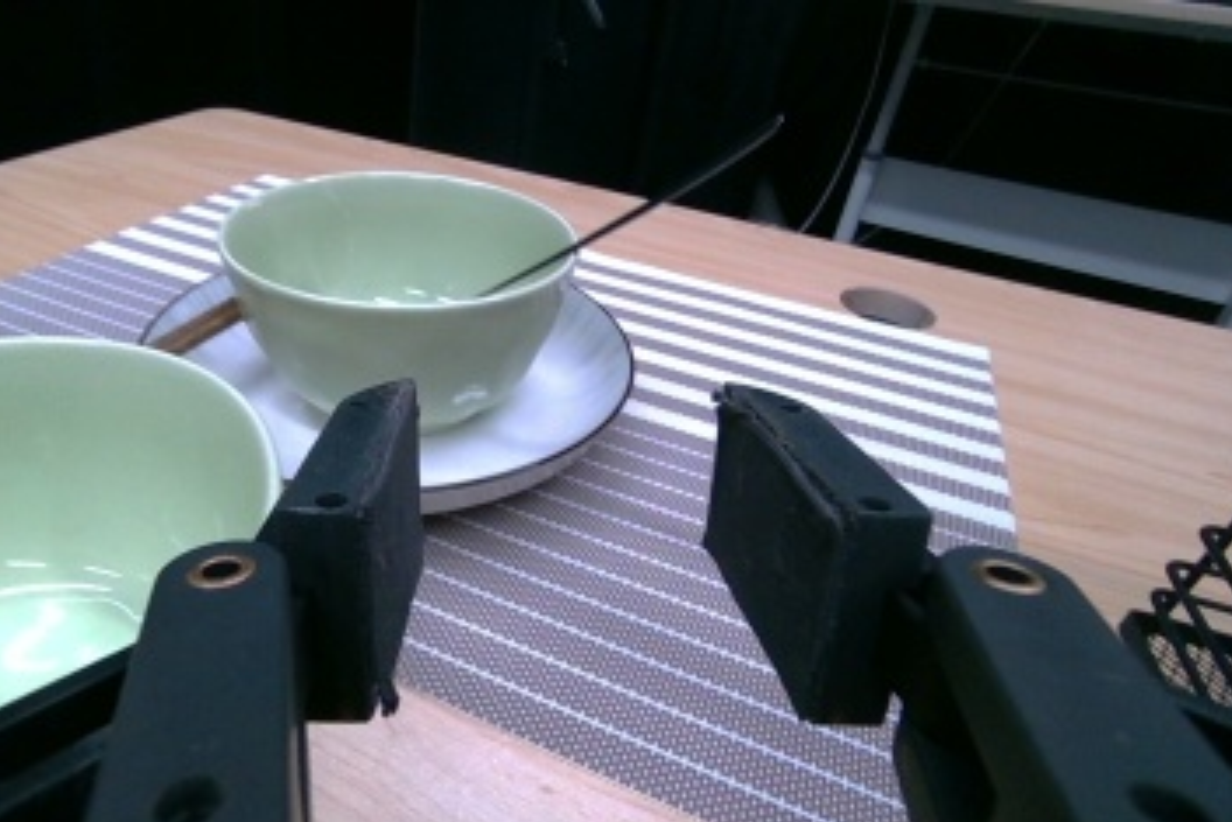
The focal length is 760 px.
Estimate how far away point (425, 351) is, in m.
0.226
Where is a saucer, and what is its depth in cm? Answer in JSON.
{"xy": [540, 424], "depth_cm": 28.6}
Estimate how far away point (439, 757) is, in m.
0.185
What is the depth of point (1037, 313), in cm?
42.2
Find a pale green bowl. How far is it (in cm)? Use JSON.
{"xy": [365, 253], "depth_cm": 31.5}
